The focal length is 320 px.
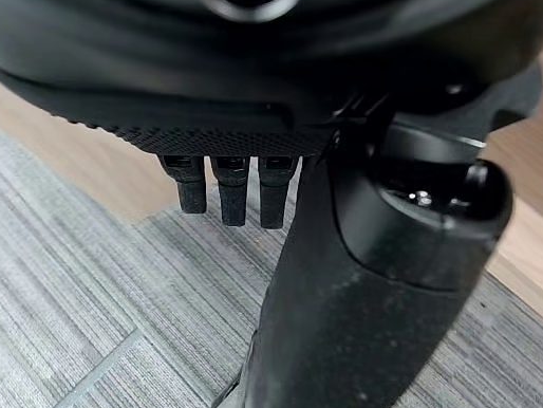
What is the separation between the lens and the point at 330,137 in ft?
0.225

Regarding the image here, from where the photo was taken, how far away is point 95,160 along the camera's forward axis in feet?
1.206

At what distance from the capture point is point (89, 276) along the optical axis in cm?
56.3

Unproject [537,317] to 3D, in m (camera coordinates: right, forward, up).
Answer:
(0.450, 0.556, -0.193)

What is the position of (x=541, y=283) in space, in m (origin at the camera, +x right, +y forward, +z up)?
(0.415, 0.506, -0.123)

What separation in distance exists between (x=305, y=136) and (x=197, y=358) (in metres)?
0.549

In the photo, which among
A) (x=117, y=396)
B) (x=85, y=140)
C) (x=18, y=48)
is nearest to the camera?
(x=18, y=48)

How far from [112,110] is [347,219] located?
0.158 ft

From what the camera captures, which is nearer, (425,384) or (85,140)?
(85,140)

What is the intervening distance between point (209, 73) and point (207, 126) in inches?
0.55

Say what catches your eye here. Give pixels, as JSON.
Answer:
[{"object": "carpet", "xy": [23, 299]}]

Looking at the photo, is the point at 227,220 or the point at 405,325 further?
the point at 227,220

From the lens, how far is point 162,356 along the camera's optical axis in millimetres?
530

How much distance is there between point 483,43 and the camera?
4.9 centimetres

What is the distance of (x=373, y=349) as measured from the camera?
2.74 inches

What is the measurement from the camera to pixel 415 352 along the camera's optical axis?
0.068m

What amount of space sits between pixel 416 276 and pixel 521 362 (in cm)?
66.2

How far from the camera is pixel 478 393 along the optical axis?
20.56 inches
